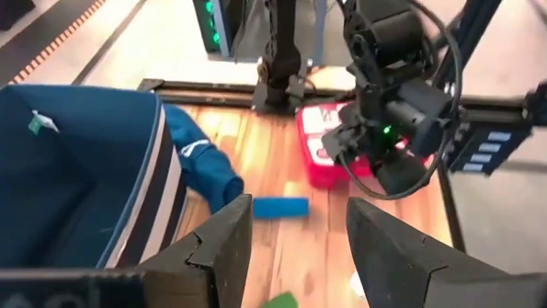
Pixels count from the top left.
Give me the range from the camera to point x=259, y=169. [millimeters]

656 millimeters

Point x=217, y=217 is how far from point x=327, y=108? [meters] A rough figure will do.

0.61 meters

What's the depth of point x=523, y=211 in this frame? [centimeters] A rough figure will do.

157 centimeters

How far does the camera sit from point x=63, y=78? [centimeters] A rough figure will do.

239 centimeters

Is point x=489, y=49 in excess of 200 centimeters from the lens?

yes

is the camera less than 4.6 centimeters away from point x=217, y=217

no

